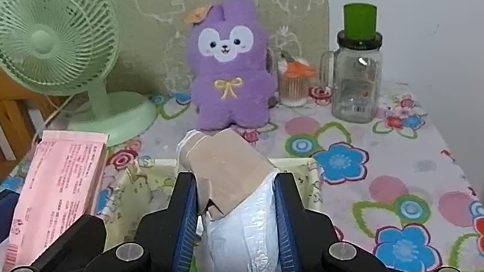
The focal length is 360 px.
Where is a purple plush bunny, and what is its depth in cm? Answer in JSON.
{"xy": [226, 51], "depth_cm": 56.6}
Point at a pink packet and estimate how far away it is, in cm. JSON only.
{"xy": [59, 189], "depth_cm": 13.4}
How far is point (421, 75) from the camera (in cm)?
66.2
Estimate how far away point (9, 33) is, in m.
0.434
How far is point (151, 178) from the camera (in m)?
0.369
